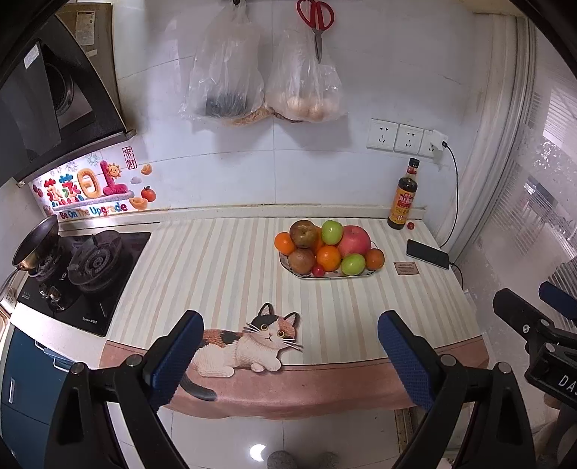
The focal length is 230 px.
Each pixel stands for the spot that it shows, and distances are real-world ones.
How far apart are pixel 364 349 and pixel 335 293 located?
0.154 meters

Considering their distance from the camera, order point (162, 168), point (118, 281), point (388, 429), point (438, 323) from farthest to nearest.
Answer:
point (388, 429) > point (162, 168) > point (118, 281) > point (438, 323)

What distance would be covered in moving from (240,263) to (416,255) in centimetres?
51.0

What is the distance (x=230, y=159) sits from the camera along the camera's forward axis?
61.3 cm

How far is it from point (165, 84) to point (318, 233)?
0.556 metres

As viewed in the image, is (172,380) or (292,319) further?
(292,319)

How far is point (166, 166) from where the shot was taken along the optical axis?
611mm

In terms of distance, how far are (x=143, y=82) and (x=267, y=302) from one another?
0.668 meters

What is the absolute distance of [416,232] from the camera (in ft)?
2.271

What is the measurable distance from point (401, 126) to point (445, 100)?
0.176 meters

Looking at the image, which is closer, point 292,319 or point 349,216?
point 292,319

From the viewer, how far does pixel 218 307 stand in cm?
49.0

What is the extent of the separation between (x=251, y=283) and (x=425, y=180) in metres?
0.639

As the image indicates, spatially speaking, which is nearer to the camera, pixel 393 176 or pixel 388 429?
pixel 393 176

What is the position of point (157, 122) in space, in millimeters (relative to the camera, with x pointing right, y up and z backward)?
(-366, 319, -511)

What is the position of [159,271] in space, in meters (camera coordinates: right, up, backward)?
(-0.359, -0.100, -0.562)

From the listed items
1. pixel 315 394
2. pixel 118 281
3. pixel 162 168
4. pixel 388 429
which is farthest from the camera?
pixel 388 429

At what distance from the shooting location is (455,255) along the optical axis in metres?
0.649

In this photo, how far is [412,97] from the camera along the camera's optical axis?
1.562ft

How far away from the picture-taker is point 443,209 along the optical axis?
71.2 cm

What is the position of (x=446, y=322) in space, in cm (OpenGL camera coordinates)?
(39.7, -21.4, -44.2)

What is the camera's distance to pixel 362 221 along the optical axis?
0.733 meters

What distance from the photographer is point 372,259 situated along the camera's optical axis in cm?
51.5
